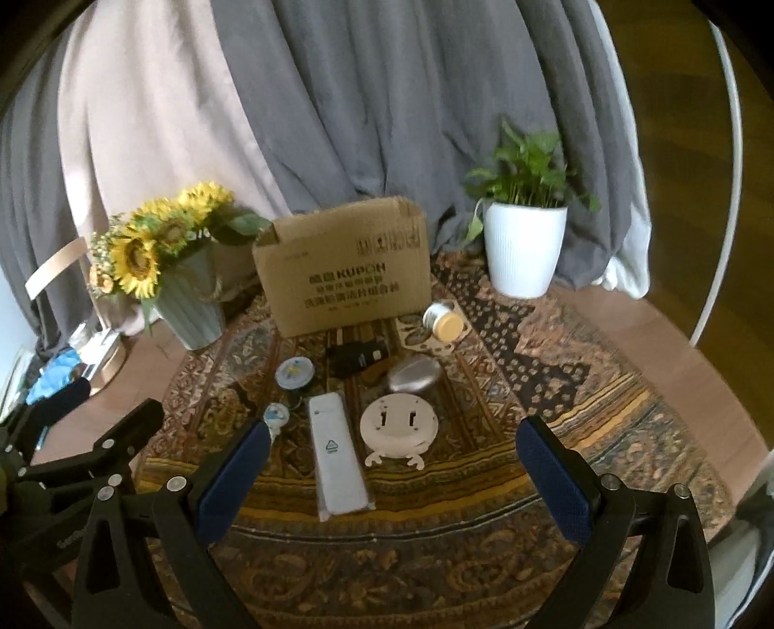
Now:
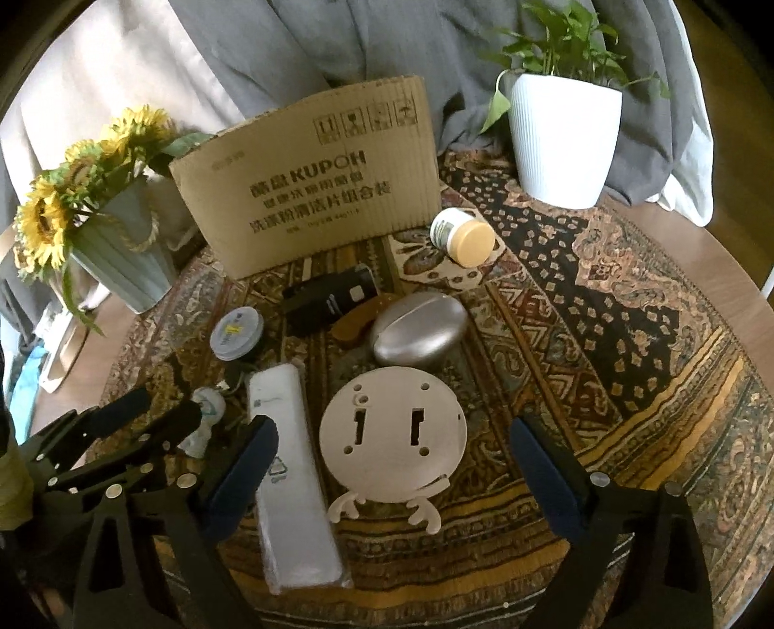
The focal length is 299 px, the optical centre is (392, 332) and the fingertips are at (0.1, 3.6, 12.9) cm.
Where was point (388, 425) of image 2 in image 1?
[398, 418]
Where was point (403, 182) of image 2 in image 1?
[407, 284]
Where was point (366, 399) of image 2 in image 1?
[386, 407]
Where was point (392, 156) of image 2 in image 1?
[402, 267]
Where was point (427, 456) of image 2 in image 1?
[418, 431]
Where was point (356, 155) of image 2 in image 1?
[380, 265]
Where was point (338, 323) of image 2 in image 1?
[365, 372]
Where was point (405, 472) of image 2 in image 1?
[407, 438]
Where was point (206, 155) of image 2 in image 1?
[282, 249]
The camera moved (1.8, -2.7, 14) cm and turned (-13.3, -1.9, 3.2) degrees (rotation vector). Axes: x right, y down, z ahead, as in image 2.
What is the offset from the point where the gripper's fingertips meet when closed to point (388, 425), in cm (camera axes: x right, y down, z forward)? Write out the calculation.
In image 1: (398, 418)
Lens distortion: small
Corrected for the turn = (398, 418) rotated by (13.3, 1.9, -3.2) degrees = (410, 346)
Disparity in y = 346 − 425 = -79 px
Pixels from centre = 346 − 332 = 14 px
Depth = (focal length × move down − pixels from centre × move ahead) ÷ disparity = (299 × (-2.7) − 14 × 14) ÷ (-79) = (-807.3 − 196) ÷ (-79) = -1003.3 ÷ (-79) = 12.7 cm
Right of the camera ≈ -0.1 cm
Down from the camera ≈ 4.1 cm
Offset = (right, down, depth) − fingertips = (-0.1, 4.1, 12.7) − (0.1, 3.6, 12.9) = (-0.2, 0.5, -0.2) cm
Would the fingertips close on that exact spot? yes
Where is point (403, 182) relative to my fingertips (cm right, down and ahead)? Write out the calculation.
In image 1: (407, 284)
Lens distortion: too large to triangulate
Depth by eye ≈ 24.0 cm
Right of the camera ≈ 1.0 cm
Down from the camera ≈ -13.2 cm
Offset = (right, down, depth) − fingertips = (1.0, -13.2, 24.0) − (0.1, 3.6, 12.9) = (0.9, -16.8, 11.1) cm
Would the fingertips close on that exact spot? no
